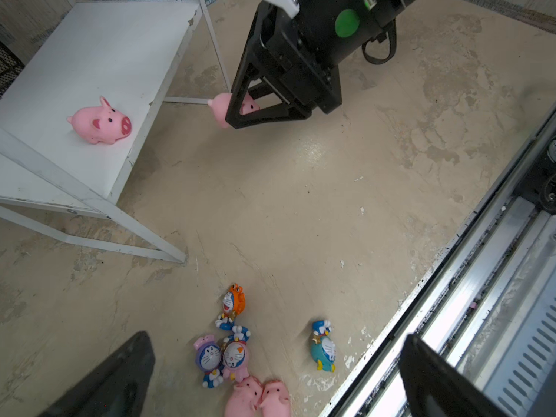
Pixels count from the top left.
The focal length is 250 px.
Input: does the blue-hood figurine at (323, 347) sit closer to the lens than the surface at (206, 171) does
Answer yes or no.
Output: yes
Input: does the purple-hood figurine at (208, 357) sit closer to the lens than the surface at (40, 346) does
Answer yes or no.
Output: yes
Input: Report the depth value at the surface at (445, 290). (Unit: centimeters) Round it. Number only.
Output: 32
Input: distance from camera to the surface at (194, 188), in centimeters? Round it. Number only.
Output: 41
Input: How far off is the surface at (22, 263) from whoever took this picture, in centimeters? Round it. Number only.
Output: 39
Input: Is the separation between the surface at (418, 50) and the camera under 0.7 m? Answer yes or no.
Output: yes
